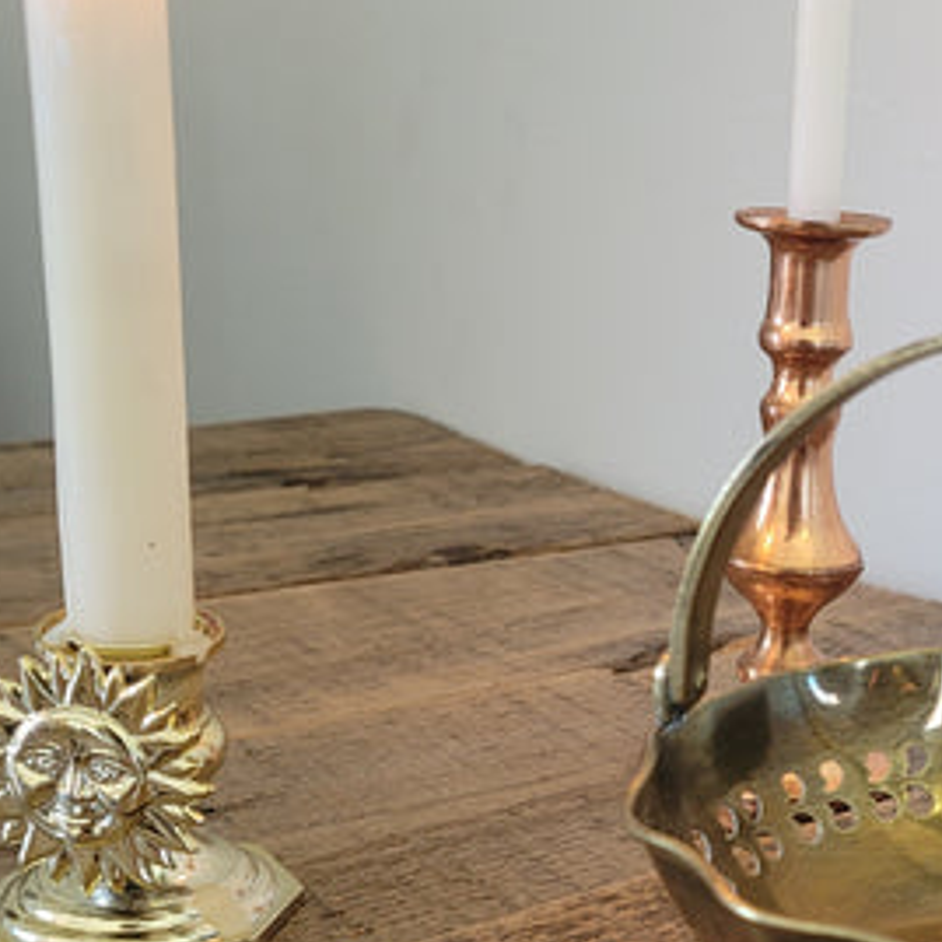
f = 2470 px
Between the copper candlestick and the sun face design, the one that comes first in depth is the sun face design.
The brass swing handle near (810, 411) and the sun face design near (89, 768) are 14.6 centimeters apart.
